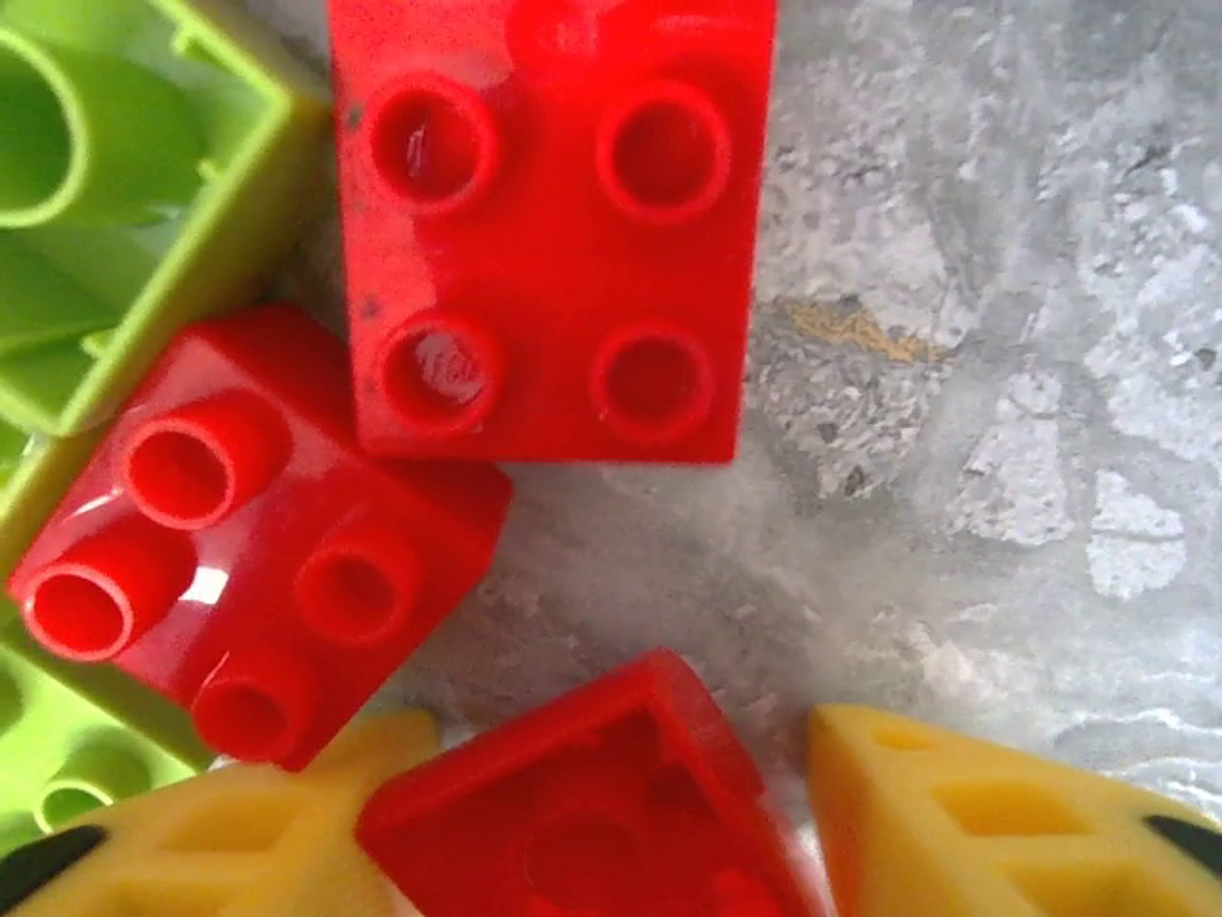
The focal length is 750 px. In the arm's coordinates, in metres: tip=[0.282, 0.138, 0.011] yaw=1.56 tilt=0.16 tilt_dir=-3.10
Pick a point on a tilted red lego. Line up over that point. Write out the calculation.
Tilted red lego: pixel (573, 803)
Spot straight below the gripper: (622, 741)
Error right in the image ~ -0.005 m
Error up in the image ~ 0.011 m, ignoring height (the point only appears below the landing spot because of the viewpoint)
Image right, in the arm's axes = (cos(yaw), sin(yaw)) = (cos(1.56), sin(1.56)) = (0.011, 1.000)
Image up, in the arm's axes = (-sin(yaw), cos(yaw)) = (-1.000, 0.011)
Move = error right * image right + error up * image up = -0.005 * (0.011, 1.000) + 0.011 * (-1.000, 0.011) = (-0.011, -0.005) m
Goal = tip + move = (0.282, 0.138) + (-0.011, -0.005) = (0.271, 0.133) m
Length of the move = sqrt((-0.011)**2 + (-0.005)**2) = 0.012 m
Already lined up (within 0.02 m)? 0.012 < 0.02, so yes
